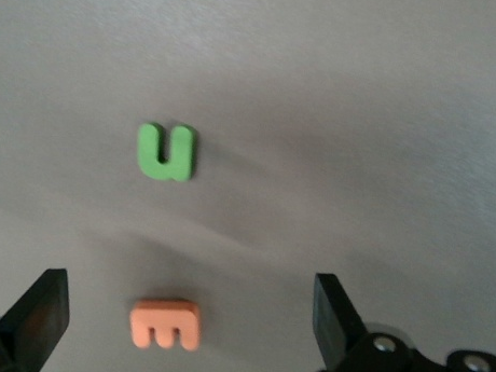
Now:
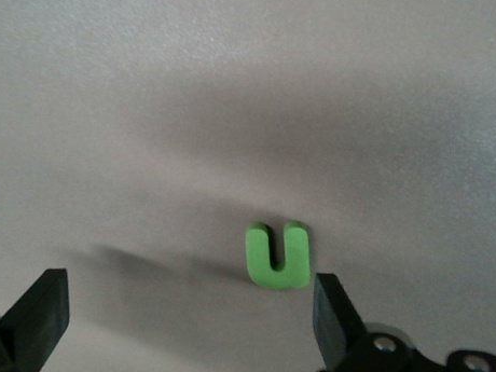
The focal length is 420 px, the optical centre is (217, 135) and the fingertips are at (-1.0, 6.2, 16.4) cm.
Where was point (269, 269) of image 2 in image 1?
[156, 161]
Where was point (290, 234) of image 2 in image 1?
[177, 133]
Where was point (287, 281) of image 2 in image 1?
[170, 174]
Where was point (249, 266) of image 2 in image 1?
[139, 156]
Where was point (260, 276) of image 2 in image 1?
[147, 166]
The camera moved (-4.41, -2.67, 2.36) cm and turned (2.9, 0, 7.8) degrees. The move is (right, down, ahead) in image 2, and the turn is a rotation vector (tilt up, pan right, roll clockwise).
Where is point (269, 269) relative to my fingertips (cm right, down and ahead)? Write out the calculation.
Same point in image 1: (156, 161)
Lens distortion: small
Without the rotation = (156, 161) rotated by (-2.9, 0, -7.8) degrees = (161, 190)
Disparity in x = 161 - 269 = -108 px
Pixels from centre = 161 - 217 = -56 px
Depth = (focal length × move right - pixels from centre × move ahead) / disparity = (420 × (-4.41) - (-56) × 2.36) / (-108) = (-1852.2 - (-132.16)) / (-108) = -1720.04 / (-108) = 15.9 cm
Right of the camera = (x - centre x) × depth / focal length = (269 - 217) × 15.9 / 420 = 2.0 cm
Down from the camera = (y - centre y) × depth / focal length = (269 - 135) × 15.9 / 420 = 5.1 cm
From the fingertips = (right, down, depth) - fingertips = (2.0, 5.1, 15.9) - (-1.0, 6.2, 16.4) = (3.0, -1.1, -0.5) cm
Would closing now pinch that exact spot? maybe
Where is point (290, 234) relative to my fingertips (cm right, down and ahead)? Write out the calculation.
Same point in image 1: (177, 133)
Lens distortion: small
Without the rotation = (177, 133) rotated by (-2.9, 0, -7.8) degrees = (178, 160)
Disparity in x = 178 - 290 = -112 px
Pixels from centre = 178 - 217 = -39 px
Depth = (focal length × move right - pixels from centre × move ahead) / disparity = (420 × (-4.41) - (-39) × 2.36) / (-112) = (-1852.2 - (-92.04)) / (-112) = -1760.16 / (-112) = 15.7 cm
Right of the camera = (x - centre x) × depth / focal length = (290 - 217) × 15.7 / 420 = 2.7 cm
Down from the camera = (y - centre y) × depth / focal length = (234 - 135) × 15.7 / 420 = 3.7 cm
From the fingertips = (right, down, depth) - fingertips = (2.7, 3.7, 15.7) - (-1.0, 6.2, 16.4) = (3.7, -2.5, -0.7) cm
Would closing now pinch that exact spot? no
